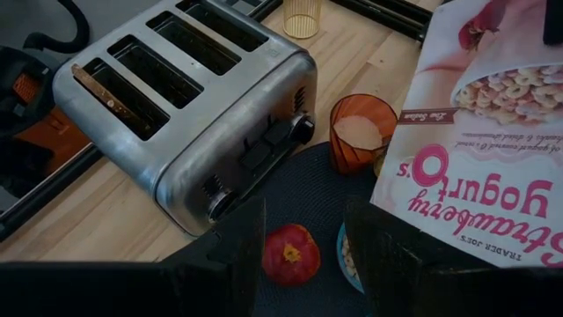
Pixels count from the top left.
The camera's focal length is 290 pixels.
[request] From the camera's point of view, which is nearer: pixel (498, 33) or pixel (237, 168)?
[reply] pixel (498, 33)
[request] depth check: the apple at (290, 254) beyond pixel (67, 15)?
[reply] no
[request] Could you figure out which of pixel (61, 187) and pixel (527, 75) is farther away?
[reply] pixel (61, 187)
